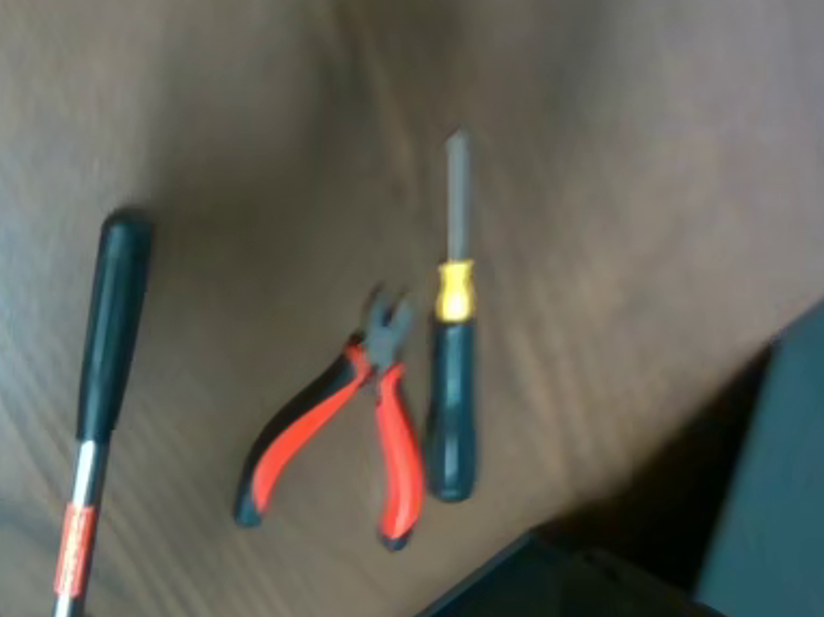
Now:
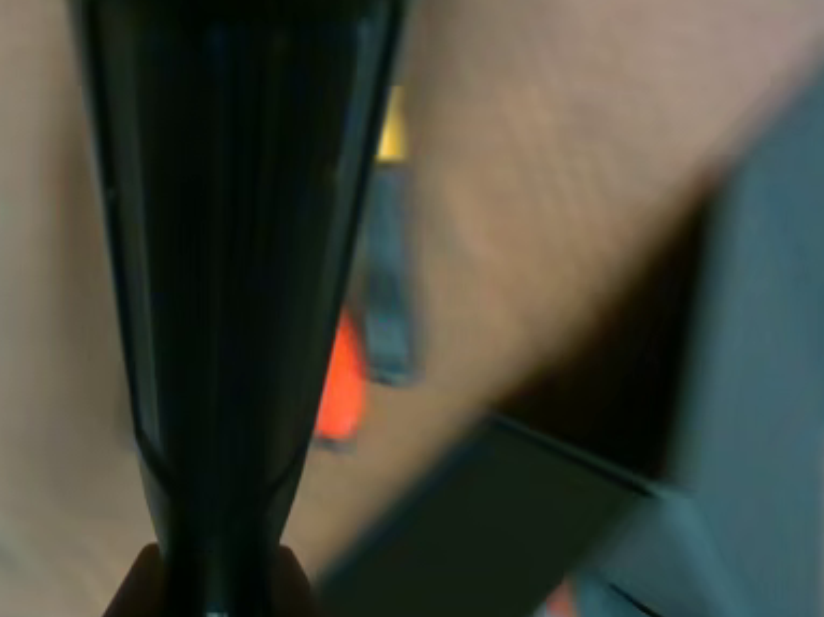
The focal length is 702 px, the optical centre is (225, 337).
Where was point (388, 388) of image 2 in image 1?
[438, 500]
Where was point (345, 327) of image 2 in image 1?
[410, 447]
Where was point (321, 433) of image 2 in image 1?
[376, 529]
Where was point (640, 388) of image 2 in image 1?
[674, 534]
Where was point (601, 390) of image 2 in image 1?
[636, 530]
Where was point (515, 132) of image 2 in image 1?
[571, 304]
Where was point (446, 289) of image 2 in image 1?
[500, 425]
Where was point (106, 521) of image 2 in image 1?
[199, 575]
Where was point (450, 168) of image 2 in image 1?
[513, 328]
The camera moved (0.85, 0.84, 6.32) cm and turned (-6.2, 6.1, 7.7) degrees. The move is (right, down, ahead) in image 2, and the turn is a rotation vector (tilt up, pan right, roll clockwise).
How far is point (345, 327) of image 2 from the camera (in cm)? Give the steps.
Same point in image 1: (410, 447)
Lens distortion: small
Without the rotation = (410, 447) rotated by (6.2, -6.1, -7.7) degrees = (338, 349)
Disparity in y = 349 - 327 = 22 px
Pixels from centre = 349 - 337 = 12 px
Depth = (focal length × move down - pixels from centre × move ahead) / disparity = (702 × 0.84 - 12 × 6.32) / 22 = (589.68 - 75.84) / 22 = 513.84 / 22 = 23.4 cm
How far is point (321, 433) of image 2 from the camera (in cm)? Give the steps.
Same point in image 1: (376, 529)
Lens distortion: small
Without the rotation = (376, 529) rotated by (6.2, -6.1, -7.7) degrees = (315, 431)
Disparity in x = 315 - 321 = -6 px, too small to triangulate
Depth ≈ 24.6 cm
